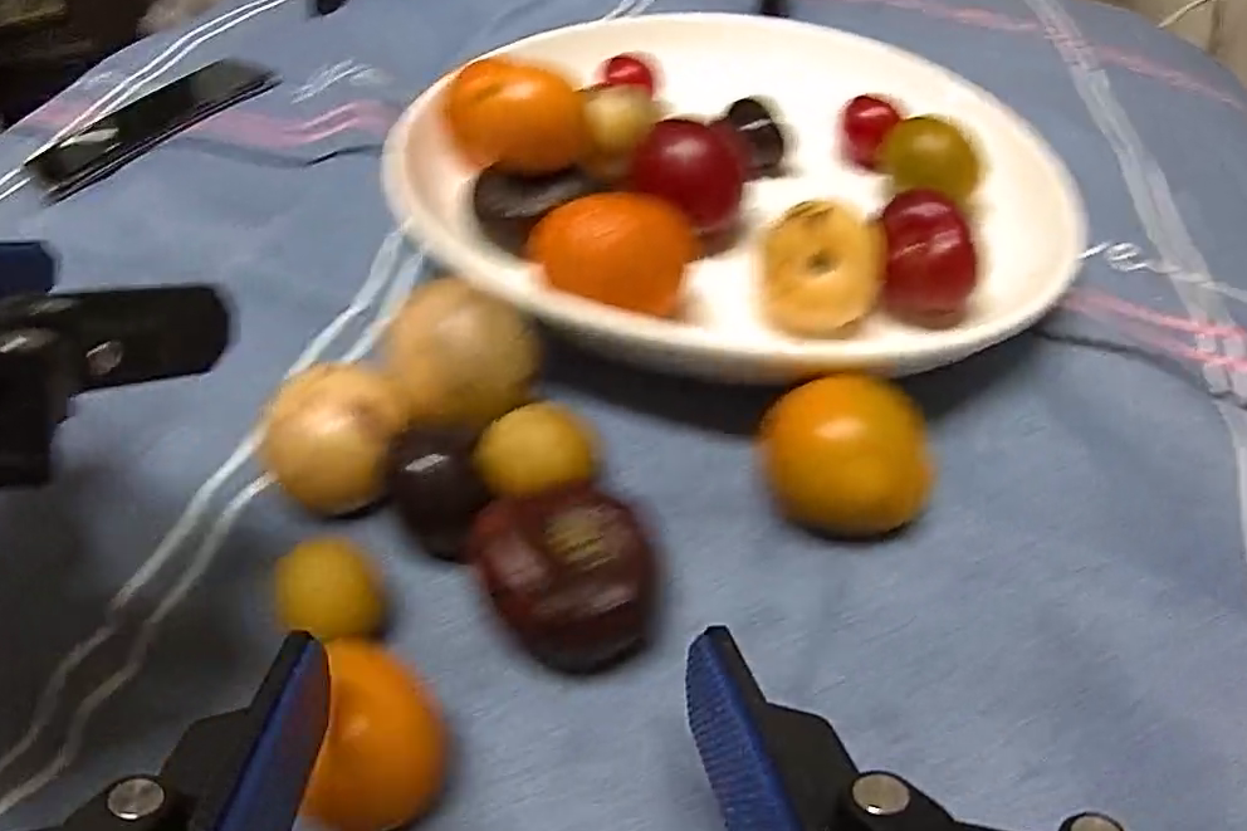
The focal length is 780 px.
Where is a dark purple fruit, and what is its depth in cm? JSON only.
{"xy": [435, 483], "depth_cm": 17.0}
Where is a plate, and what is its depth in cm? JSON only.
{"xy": [1028, 221], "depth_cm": 22.8}
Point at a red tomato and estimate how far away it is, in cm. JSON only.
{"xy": [932, 250], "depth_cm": 19.4}
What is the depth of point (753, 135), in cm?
26.6
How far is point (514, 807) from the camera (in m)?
0.143
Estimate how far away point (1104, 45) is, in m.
0.375
